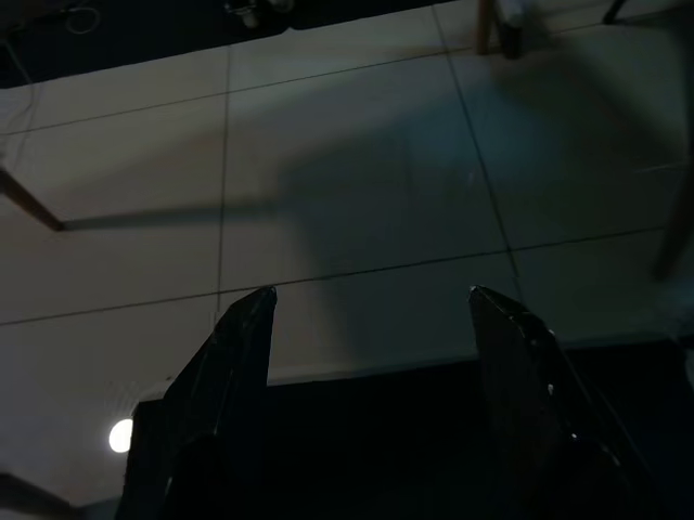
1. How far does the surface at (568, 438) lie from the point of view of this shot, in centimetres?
6.6
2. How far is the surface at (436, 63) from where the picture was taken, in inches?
42.0
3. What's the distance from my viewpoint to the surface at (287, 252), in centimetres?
86.8
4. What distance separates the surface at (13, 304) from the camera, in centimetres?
87.9
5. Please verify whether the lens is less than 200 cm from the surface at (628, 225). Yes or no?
yes
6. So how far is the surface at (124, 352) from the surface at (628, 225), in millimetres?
968
